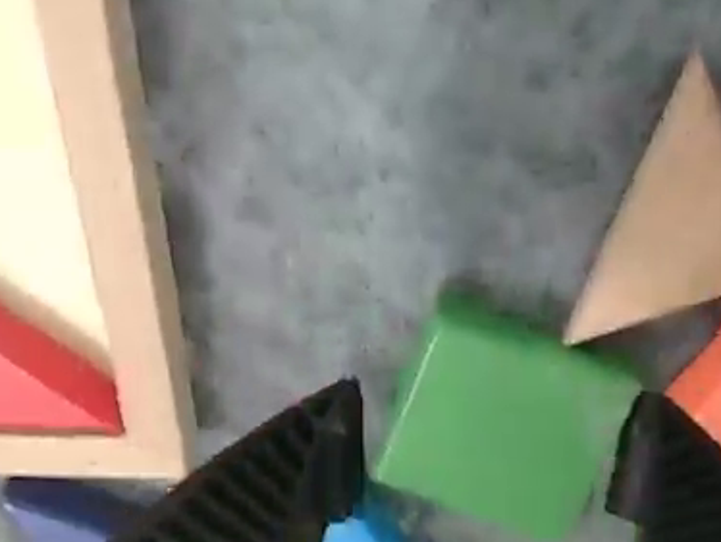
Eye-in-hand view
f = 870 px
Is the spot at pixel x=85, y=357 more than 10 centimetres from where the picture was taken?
yes
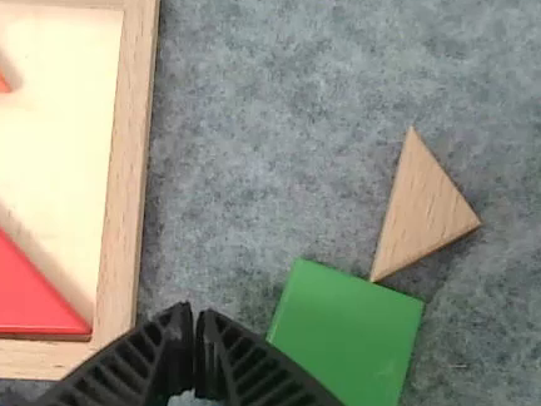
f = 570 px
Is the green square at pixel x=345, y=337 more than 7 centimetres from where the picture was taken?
yes
